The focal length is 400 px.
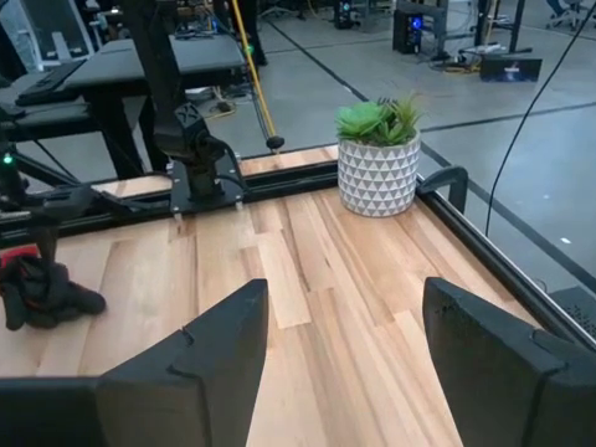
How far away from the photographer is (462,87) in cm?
393.6

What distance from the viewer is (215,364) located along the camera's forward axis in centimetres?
6.3

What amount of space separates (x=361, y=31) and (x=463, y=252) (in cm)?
681.2

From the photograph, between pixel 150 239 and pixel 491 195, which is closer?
pixel 150 239

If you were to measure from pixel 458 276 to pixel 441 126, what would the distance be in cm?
294.5

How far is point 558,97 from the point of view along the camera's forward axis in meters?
3.497

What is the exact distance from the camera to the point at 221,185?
2.401 ft

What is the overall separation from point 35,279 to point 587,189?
8.715 feet

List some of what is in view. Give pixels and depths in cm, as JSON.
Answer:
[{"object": "pot", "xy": [379, 176], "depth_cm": 62.1}]

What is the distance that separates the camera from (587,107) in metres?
3.243

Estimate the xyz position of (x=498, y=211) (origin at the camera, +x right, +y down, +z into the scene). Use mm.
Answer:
(1093, -64, 2145)

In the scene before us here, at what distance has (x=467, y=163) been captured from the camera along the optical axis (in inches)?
103.94

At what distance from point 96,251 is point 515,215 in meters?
2.074

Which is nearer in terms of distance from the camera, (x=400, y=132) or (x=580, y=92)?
(x=400, y=132)

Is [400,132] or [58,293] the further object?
[400,132]

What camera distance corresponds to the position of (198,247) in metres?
0.638

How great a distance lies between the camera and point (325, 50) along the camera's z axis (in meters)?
5.754

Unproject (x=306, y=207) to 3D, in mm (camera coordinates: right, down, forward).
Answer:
(15, -27, 706)
